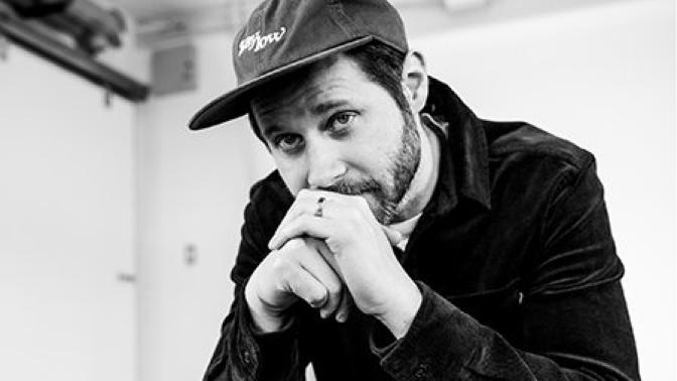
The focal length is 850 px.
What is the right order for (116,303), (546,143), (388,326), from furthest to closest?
(116,303), (546,143), (388,326)

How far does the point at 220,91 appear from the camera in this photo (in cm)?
381

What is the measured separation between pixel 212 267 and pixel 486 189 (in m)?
2.68

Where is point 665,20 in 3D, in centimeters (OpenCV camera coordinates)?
(121, -63, 315)

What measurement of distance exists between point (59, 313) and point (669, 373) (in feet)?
7.22

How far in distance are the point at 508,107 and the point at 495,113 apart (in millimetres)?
55

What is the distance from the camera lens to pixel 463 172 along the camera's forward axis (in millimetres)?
1139

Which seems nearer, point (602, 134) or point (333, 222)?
point (333, 222)

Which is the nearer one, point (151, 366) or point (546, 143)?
point (546, 143)

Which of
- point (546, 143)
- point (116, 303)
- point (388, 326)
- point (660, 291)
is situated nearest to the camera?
point (388, 326)

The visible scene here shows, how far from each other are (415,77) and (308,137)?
0.77 ft

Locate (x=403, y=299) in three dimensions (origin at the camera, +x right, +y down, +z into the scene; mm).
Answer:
(66, 111, 860)

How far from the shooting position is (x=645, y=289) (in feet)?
9.83

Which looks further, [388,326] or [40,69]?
[40,69]

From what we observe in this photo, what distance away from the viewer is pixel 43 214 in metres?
3.18

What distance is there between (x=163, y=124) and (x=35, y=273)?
1032mm

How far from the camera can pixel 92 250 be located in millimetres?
3414

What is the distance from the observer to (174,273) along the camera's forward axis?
3.75m

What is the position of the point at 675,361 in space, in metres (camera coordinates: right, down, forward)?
(1.15, 0.58, 2.91)

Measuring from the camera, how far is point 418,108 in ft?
3.86

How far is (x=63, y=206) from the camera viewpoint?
10.8 ft

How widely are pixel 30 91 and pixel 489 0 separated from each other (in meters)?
1.84

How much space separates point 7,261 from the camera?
9.69 ft
